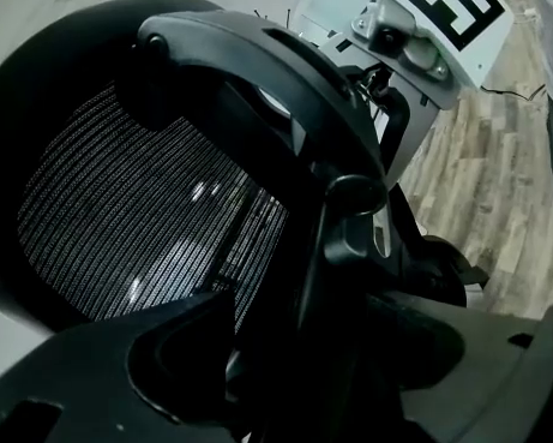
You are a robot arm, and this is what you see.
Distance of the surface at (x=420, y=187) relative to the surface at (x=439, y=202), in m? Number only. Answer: 0.31
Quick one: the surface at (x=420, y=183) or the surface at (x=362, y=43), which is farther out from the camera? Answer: surface at (x=420, y=183)
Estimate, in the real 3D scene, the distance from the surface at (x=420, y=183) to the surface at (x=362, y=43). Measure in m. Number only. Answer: 1.98
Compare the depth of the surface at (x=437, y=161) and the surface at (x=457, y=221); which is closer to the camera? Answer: surface at (x=457, y=221)
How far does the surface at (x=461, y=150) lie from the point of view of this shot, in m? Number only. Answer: 1.09
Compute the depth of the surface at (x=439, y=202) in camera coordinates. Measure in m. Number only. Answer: 1.20
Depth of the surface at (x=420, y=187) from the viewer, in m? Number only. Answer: 1.45
